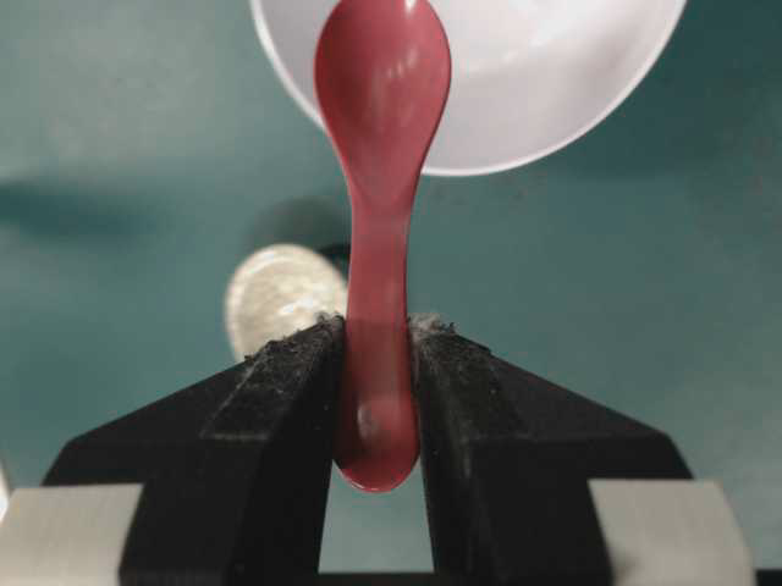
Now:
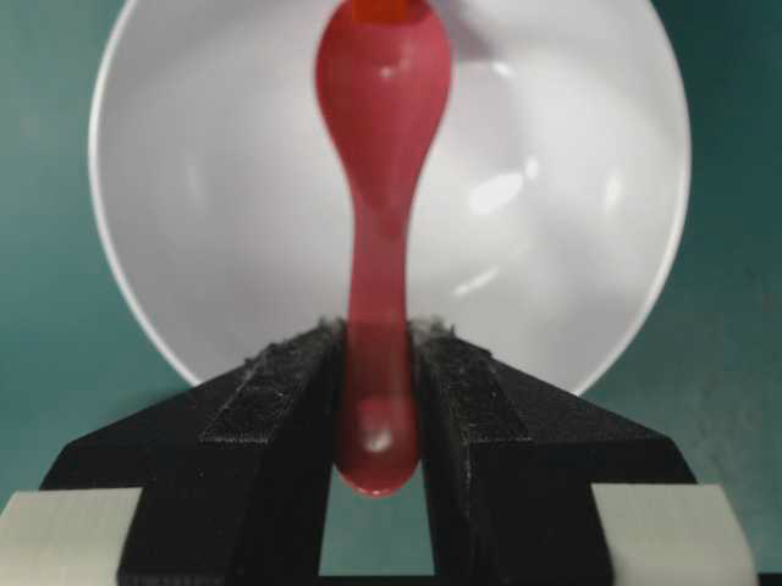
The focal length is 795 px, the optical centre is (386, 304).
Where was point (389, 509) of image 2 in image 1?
[487, 289]
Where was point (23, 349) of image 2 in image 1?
[191, 181]
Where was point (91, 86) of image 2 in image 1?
out of view
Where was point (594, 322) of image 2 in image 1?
[637, 50]
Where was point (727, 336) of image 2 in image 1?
[772, 100]
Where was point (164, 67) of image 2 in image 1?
out of view
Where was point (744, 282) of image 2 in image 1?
out of view
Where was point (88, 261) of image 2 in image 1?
[240, 101]
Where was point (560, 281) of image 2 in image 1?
[612, 36]
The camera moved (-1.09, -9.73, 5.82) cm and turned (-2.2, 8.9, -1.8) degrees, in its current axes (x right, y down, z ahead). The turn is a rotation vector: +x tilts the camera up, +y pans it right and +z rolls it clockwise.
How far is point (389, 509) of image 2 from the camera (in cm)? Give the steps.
Same point in image 1: (487, 289)
Lens distortion: small
Without the rotation = (487, 289) rotated by (2.2, -8.9, 1.8) degrees = (364, 260)
Shift in y = 260 - 509 = -249 px
Pixels from centre = 260 - 304 = -44 px
Depth = (focal length × move down - pixels from centre × move ahead) / shift = (795 × (-9.73) - (-44) × 5.82) / (-249) = (-7735.35 - (-256.08)) / (-249) = -7479.27 / (-249) = 30.0 cm
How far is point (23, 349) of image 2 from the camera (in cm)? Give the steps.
Same point in image 1: (191, 181)
Lens distortion: small
Without the rotation = (191, 181) rotated by (2.2, -8.9, 1.8) degrees = (57, 134)
Shift in y = 134 - 349 = -215 px
Pixels from centre = 134 - 304 = -170 px
Depth = (focal length × move down - pixels from centre × move ahead) / shift = (795 × (-9.73) - (-170) × 5.82) / (-215) = (-7735.35 - (-989.4)) / (-215) = -6745.95 / (-215) = 31.4 cm
